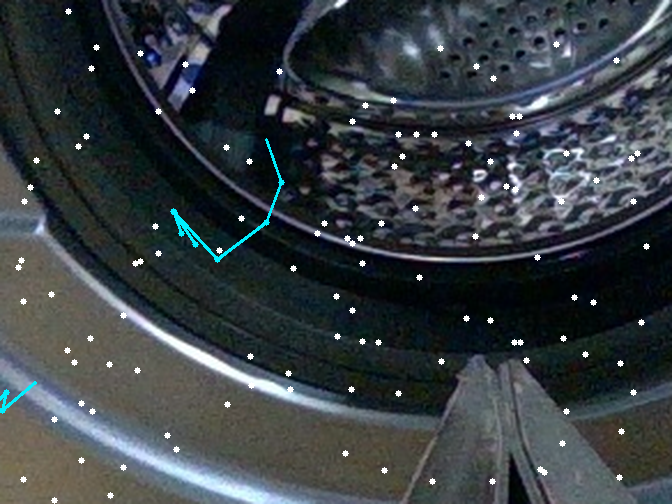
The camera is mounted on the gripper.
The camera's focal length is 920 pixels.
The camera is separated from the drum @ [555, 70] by 32.5 in.
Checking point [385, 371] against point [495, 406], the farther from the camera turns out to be point [385, 371].
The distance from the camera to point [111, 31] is 15.6 in.
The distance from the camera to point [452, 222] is 29.5 in.
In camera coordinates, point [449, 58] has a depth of 32.7 in.
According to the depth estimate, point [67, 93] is 14.0 in from the camera.
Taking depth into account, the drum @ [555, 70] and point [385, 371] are 19.3 in apart.
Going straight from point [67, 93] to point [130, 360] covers 5.0 in.
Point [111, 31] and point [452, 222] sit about 16.0 in from each other.
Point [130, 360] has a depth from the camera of 16.5 in.
